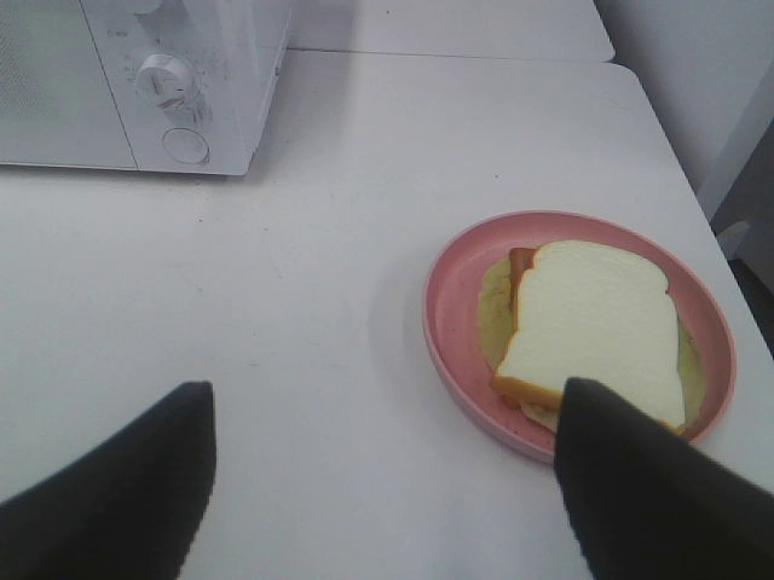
Question: How wide does the round button @ x=186, y=145 measure? Give it in centimetres. Digits only.
Answer: 3.6

Question: Tell me the distance from the viewpoint to the microwave. Give it in centimetres. Digits only.
Answer: 45.8

Question: Estimate the real-world distance between the pink plate @ x=452, y=286 and the round button @ x=186, y=145. Give it in centimetres. Digits only.
Answer: 24.7

Question: From where this photo was taken, how far away is the round button @ x=186, y=145? Give it in centimetres. Digits only.
Answer: 49.8

Question: Find the distance between the pink plate and the camera. Give it in centimetres. Digits only.
Answer: 45.0

